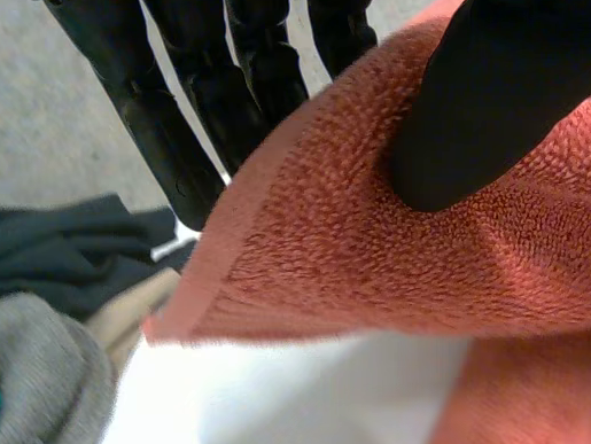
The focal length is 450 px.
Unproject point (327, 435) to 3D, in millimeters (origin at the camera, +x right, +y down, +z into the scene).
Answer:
(14, 92, 194)

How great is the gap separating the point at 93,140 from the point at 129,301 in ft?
1.00

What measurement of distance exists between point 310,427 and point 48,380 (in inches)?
5.86

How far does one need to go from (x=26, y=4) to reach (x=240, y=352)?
477 millimetres

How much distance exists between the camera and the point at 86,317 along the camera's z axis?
1.084 ft

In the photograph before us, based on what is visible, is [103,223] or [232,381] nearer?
[232,381]

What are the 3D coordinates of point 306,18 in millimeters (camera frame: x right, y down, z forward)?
(17, -290, 638)

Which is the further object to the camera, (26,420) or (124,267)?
(124,267)

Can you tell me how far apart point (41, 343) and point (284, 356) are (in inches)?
5.50

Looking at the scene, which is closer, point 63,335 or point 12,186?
point 63,335

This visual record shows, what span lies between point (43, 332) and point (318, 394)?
16.8 cm

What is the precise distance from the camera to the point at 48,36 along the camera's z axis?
52.2 cm

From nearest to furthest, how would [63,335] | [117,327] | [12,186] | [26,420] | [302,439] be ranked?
[302,439] → [26,420] → [63,335] → [117,327] → [12,186]

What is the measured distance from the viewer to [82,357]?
0.905ft

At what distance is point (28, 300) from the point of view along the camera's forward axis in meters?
0.29

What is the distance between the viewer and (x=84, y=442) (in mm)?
245

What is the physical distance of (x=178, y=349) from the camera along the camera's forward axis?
0.30m

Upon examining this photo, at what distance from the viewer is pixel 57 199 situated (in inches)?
22.35

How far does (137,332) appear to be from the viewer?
1.091 feet

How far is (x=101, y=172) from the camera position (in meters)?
0.58

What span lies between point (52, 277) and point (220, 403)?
168 mm

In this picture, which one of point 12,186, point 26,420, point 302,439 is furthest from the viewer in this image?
point 12,186

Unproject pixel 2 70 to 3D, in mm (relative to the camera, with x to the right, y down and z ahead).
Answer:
(-324, -169, 513)
